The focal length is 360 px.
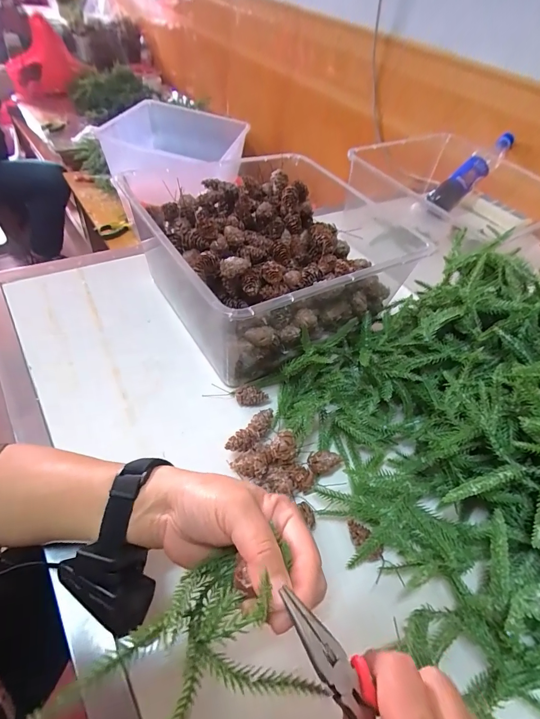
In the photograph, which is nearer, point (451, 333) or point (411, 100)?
point (451, 333)

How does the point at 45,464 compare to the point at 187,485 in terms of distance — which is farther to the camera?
the point at 45,464

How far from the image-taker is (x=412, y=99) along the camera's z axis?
991 millimetres

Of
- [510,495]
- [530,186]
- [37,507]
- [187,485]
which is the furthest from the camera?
[530,186]

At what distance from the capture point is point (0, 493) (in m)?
0.270

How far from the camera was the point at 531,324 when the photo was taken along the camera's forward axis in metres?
0.361

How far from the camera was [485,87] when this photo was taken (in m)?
0.955

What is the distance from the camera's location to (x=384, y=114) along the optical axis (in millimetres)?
1026

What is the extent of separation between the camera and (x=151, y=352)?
0.452 meters

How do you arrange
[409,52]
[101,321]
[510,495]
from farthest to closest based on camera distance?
[409,52], [101,321], [510,495]

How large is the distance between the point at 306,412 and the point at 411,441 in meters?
0.143

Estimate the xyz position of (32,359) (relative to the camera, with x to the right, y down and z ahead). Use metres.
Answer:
(-0.280, 0.000, 0.418)

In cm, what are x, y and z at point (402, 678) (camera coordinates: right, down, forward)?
(6.1, 14.8, 16.5)

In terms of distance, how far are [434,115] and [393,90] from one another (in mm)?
146

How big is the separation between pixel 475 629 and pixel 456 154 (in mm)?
822

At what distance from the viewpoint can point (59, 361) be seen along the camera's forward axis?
1.395ft

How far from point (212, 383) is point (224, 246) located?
170 mm

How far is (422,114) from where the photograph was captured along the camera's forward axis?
1.023 metres

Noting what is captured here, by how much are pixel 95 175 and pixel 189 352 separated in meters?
0.990

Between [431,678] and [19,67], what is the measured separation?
2.092 meters

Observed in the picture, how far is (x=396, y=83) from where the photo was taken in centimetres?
96.7

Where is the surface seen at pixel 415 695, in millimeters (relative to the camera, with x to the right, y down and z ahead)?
(65, 150, 158)

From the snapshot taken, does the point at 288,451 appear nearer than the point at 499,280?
Yes
